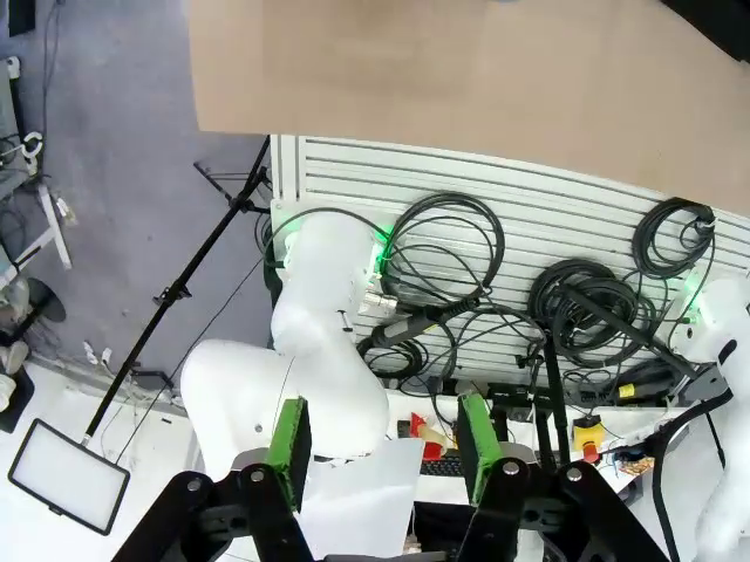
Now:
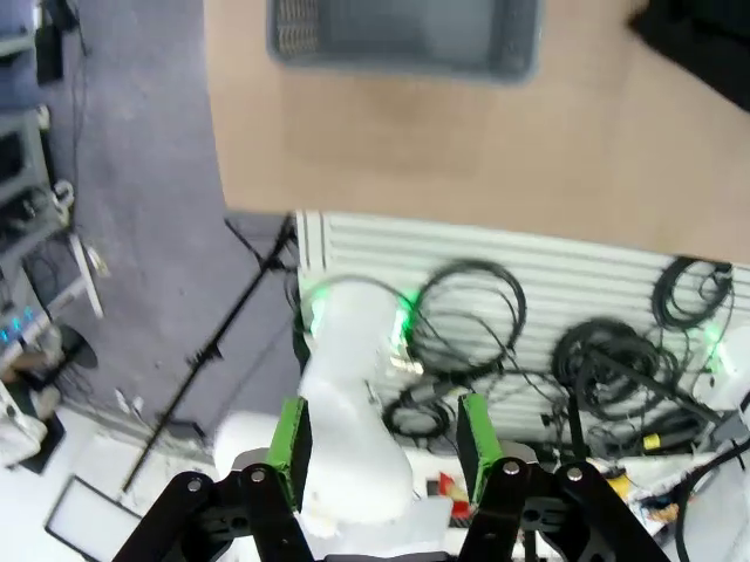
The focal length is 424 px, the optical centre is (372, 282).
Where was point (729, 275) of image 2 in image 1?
[710, 225]
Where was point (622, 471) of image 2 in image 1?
[597, 419]
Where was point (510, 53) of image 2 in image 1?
out of view
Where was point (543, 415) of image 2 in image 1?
[518, 356]
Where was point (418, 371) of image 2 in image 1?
[392, 304]
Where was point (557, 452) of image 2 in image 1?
[531, 396]
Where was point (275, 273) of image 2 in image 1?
[246, 214]
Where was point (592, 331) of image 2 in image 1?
[570, 271]
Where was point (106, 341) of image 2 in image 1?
[74, 292]
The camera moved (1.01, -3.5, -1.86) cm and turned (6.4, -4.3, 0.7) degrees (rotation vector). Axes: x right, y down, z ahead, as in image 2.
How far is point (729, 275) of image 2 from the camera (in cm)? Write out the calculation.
Same point in image 1: (710, 225)
Lens distortion: too large to triangulate
Estimated depth ≈ 57.6 cm
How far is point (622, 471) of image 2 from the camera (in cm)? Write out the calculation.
Same point in image 1: (597, 419)
Lens distortion: too large to triangulate
Estimated depth ≈ 82.1 cm
